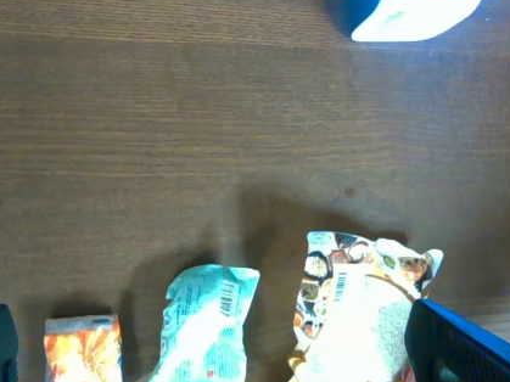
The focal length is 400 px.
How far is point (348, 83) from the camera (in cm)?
34.6
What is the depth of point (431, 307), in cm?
8.7
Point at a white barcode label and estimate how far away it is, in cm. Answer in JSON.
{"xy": [228, 286], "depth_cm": 29.0}
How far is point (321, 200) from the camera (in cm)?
34.4
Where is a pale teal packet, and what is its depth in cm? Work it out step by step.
Location: (201, 368)
Endpoints: (162, 330), (242, 341)
Size in the image = √((242 - 162)² + (341 - 330)²) = 81 px
Physical size ≈ 6.2 cm
Distance = focal length × physical size / size in the image = 400 × 6.2 / 81 = 30.6 cm
